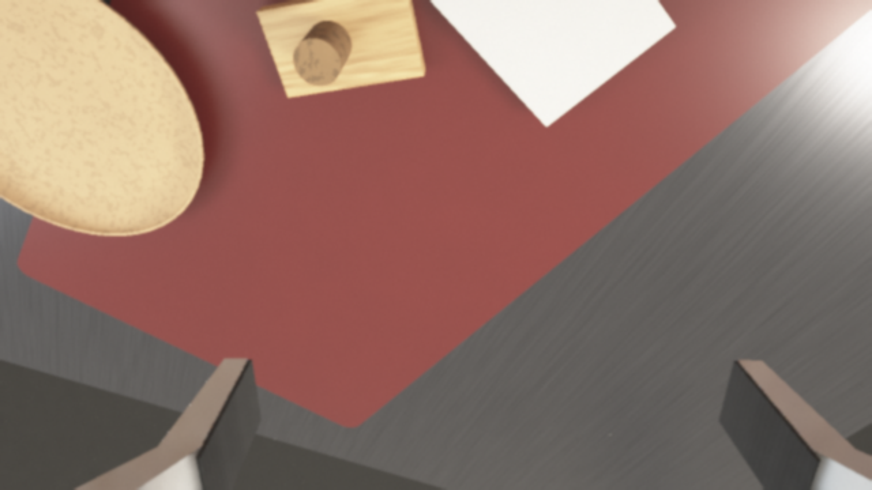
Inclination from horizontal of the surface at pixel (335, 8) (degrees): 0°
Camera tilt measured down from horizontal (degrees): 52°
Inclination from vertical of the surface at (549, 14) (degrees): 90°
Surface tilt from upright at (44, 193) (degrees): 67°
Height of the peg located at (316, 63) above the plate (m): 0.027 m
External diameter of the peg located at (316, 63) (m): 0.022 m
